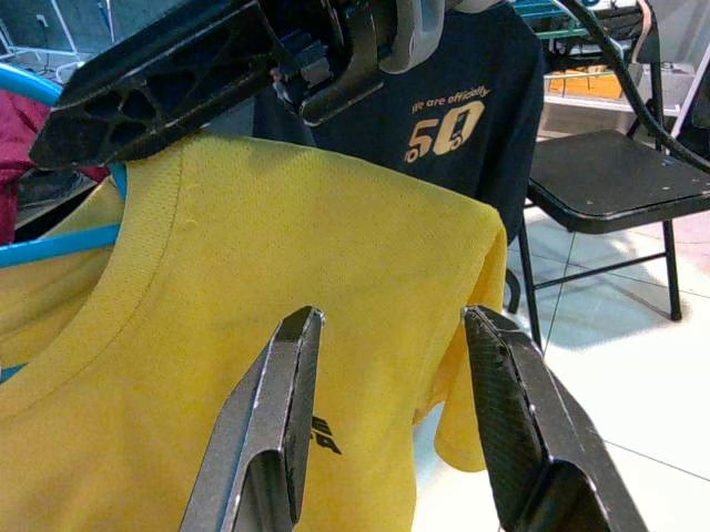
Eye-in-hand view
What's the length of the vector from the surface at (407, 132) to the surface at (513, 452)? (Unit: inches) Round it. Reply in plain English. The 3D distance between the surface at (407, 132) and the surface at (513, 452) comes to 21in.
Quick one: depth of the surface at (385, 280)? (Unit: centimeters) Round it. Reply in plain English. Relative to the camera, the surface at (385, 280) sits at a depth of 19cm.
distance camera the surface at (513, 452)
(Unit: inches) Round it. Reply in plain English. The distance from the camera to the surface at (513, 452) is 3in.
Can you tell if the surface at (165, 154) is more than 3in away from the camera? yep
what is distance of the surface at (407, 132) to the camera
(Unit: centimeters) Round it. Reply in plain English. Seen from the camera, the surface at (407, 132) lies at a depth of 58cm.
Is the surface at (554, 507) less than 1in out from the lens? nope
